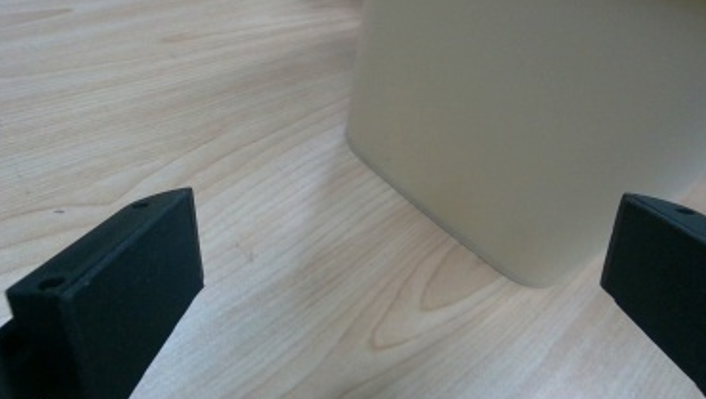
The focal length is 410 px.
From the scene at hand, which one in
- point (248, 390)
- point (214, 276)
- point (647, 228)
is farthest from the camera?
point (214, 276)

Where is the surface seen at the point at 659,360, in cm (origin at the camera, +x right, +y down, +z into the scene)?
(13.4, 7.1, 17.7)

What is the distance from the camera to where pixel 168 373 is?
145 mm

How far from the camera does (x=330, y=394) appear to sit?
14.9cm

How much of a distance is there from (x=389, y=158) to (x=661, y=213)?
13.9 centimetres

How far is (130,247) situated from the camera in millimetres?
65

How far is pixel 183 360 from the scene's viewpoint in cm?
14.9

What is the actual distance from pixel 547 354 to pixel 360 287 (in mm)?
83

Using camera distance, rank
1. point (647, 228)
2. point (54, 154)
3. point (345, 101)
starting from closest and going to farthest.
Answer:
point (647, 228), point (54, 154), point (345, 101)

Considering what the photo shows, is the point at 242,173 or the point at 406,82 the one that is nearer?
the point at 406,82

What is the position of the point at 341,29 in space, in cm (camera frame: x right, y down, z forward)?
(-0.8, -12.7, 30.4)

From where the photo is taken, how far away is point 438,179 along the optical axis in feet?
0.625

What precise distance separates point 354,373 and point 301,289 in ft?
0.129

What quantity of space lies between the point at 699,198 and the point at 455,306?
0.630ft

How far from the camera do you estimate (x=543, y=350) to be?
0.172 m

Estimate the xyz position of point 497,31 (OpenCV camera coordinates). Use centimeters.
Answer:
(4.9, -5.7, 13.6)

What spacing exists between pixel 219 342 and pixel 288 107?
13.8 cm

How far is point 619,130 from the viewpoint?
0.126m

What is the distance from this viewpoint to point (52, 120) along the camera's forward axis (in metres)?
0.207

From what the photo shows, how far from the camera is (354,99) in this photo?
20.4 centimetres

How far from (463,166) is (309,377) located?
0.104m

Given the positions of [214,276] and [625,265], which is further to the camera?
[214,276]

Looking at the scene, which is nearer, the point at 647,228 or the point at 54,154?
the point at 647,228
